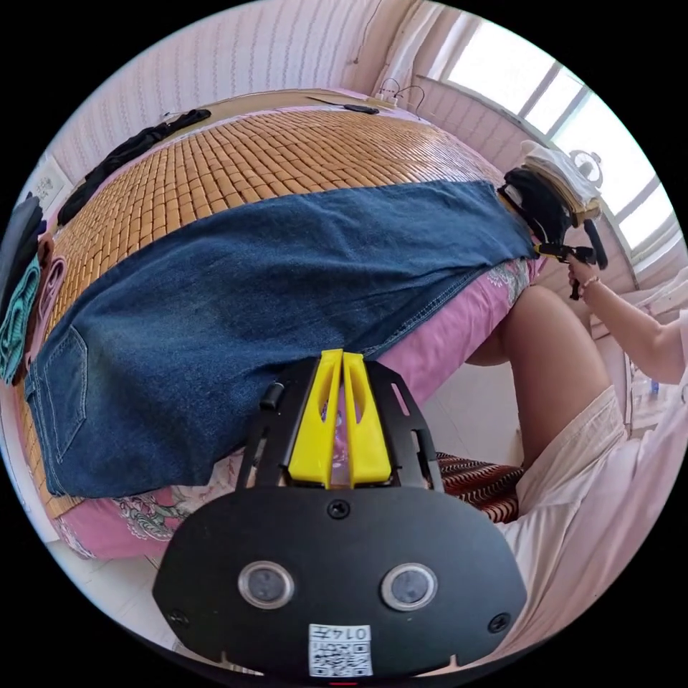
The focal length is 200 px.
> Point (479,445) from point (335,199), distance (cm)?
121.2 cm.
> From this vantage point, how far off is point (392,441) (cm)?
7.1 cm.
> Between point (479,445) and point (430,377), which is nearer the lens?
Point (430,377).
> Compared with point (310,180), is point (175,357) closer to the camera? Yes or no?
Yes.
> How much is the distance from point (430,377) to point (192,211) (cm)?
46.4 cm.
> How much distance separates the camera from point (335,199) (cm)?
26.6 cm.
